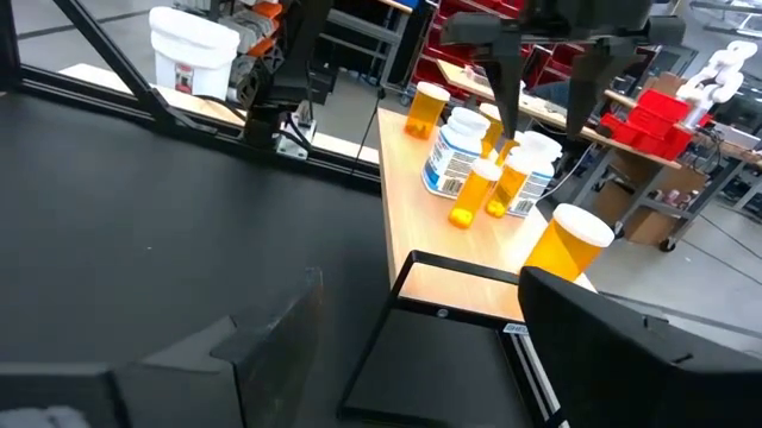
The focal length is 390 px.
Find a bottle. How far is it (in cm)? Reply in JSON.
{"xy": [456, 150], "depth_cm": 36.9}
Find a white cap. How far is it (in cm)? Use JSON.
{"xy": [580, 224], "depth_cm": 29.1}
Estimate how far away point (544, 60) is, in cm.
399.2
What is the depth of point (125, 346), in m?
0.315
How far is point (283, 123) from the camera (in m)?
0.646
